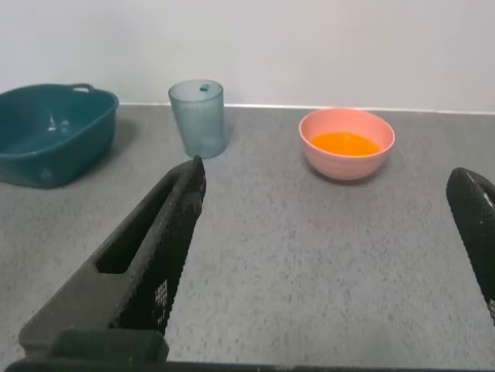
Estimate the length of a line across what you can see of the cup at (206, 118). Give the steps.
Actual size ≈ 7.3 cm
Edges: (176, 121), (224, 117)
Apparent size = sqrt((224 - 176)^2 + (121 - 117)^2) = 48 px
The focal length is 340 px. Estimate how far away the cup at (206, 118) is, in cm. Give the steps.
Distance = focal length * actual size / apparent size = 340 * 7.3 / 48 = 51.7 cm
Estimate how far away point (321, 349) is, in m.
0.330
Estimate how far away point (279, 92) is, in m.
0.704
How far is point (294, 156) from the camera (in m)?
0.584
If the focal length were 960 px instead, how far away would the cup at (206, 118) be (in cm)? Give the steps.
Distance = focal length * actual size / apparent size = 960 * 7.3 / 48 = 146.0 cm
